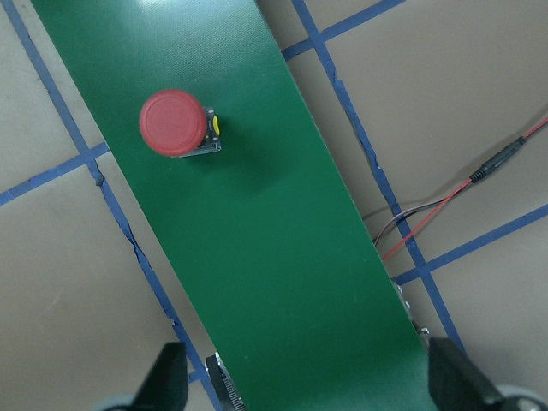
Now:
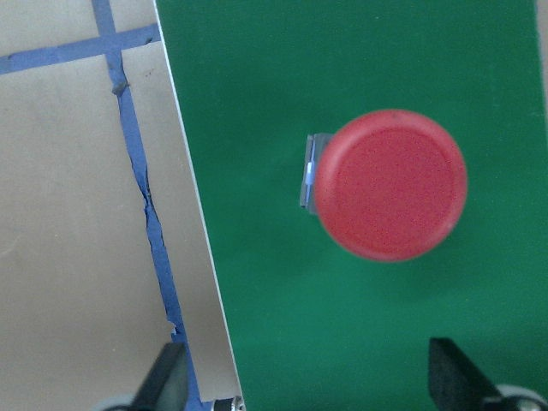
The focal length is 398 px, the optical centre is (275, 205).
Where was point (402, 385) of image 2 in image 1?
[298, 309]
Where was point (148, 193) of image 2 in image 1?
[134, 240]
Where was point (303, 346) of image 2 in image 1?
[235, 301]
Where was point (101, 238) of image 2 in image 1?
[112, 276]
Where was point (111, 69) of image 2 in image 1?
[92, 171]
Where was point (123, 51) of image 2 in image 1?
[96, 159]
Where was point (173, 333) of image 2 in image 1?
[173, 325]
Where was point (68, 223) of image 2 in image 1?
[90, 272]
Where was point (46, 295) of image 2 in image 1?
[87, 322]
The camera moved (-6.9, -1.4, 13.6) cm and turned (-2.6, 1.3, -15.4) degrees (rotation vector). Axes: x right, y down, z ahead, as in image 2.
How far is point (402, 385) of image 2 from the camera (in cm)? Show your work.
Match in image 1: (298, 309)
Lens distortion: small
Without the rotation = (298, 309) rotated by (2.6, -1.3, 15.4) degrees = (263, 291)
Parallax in x = 263 − 402 = -139 px
Pixels from centre = 263 − 275 = -12 px
Depth = (focal length × move right − pixels from centre × move ahead) / parallax = (398 × (-6.9) − (-12) × 13.6) / (-139) = (-2746.2 − (-163.2)) / (-139) = -2583 / (-139) = 18.6 cm
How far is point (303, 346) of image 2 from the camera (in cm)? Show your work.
Match in image 1: (235, 301)
Lens distortion: small
Without the rotation = (235, 301) rotated by (2.6, -1.3, 15.4) degrees = (205, 267)
Parallax in x = 205 − 303 = -98 px
Pixels from centre = 205 − 275 = -70 px
Depth = (focal length × move right − pixels from centre × move ahead) / parallax = (398 × (-6.9) − (-70) × 13.6) / (-98) = (-2746.2 − (-952)) / (-98) = -1794.2 / (-98) = 18.3 cm
